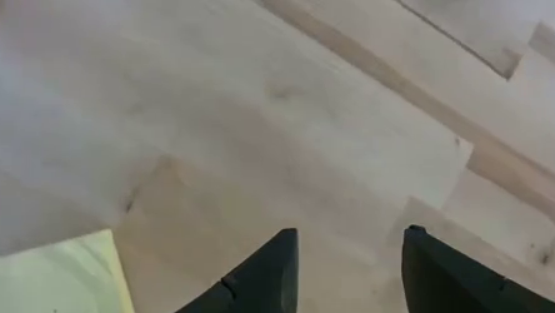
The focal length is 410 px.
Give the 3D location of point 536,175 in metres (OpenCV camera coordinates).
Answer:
(0.158, 0.011, 0.232)

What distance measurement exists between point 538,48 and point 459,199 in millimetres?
105

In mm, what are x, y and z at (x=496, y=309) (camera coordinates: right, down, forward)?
(34, 24, 59)

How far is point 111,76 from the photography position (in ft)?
0.698

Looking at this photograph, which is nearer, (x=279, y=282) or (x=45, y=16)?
(x=279, y=282)

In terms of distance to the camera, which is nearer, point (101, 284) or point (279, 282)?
point (279, 282)

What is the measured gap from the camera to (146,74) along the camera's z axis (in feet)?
0.704

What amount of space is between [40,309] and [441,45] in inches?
9.82

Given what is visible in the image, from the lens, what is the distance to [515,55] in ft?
0.766

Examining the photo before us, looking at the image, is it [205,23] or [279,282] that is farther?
[205,23]

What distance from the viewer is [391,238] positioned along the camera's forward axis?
0.222m

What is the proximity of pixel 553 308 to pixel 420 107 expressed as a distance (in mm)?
181

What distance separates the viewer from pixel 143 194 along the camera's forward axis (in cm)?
21.1

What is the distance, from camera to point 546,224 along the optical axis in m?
0.230

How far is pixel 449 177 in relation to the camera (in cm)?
22.7

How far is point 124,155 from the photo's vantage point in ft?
0.693

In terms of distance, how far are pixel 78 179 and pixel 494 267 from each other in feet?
0.765

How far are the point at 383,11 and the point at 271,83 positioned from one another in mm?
76

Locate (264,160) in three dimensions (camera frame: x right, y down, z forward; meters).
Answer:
(-0.006, 0.003, 0.219)

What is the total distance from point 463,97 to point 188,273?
182mm

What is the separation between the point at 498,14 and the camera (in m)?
0.234
